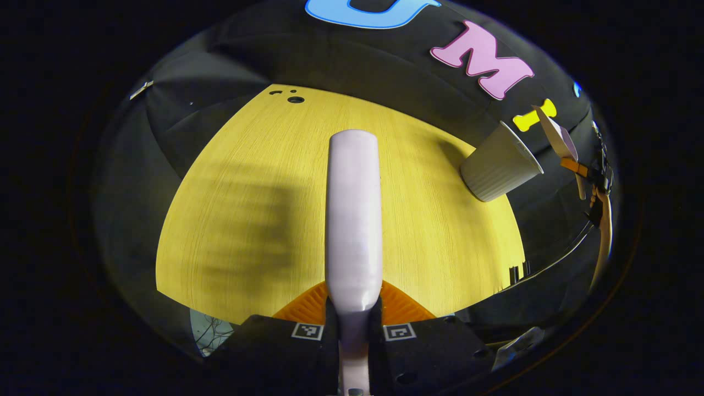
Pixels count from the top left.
Query: Length of the straight line joining the point at (403, 237) and the yellow wood-grain table seen at (253, 220)?
Options: 0.46 metres | 0.79 metres | 0.27 metres
Result: 0.27 metres
Query: Say the depth of the ribbed white paper cup seen at (500, 161).
Options: 0.20 metres | 0.36 metres | 0.06 metres | 0.11 metres
Result: 0.36 metres
Query: Guess how far the point at (403, 237) is from the lens.
Options: 0.46 metres | 0.32 metres | 0.65 metres
Result: 0.32 metres
Query: Farther one, the point at (460, 188) or the yellow wood-grain table seen at (253, 220)?
Options: the point at (460, 188) | the yellow wood-grain table seen at (253, 220)
Result: the point at (460, 188)
Query: At what distance from the camera does the small white plastic broom seen at (354, 220) appear?
Options: 0.11 metres | 0.16 metres
Result: 0.11 metres
Query: does the point at (214, 177) sit closer to the lens than the point at (326, 284) does
Options: Yes | No
Result: No
Query: So how far away from us is the point at (361, 126) in this picture?
Options: 0.28 metres | 0.18 metres | 0.45 metres | 0.73 metres
Result: 0.45 metres
Query: The point at (379, 93) is how far from the camera?
Options: 0.49 metres | 0.32 metres
Result: 0.49 metres
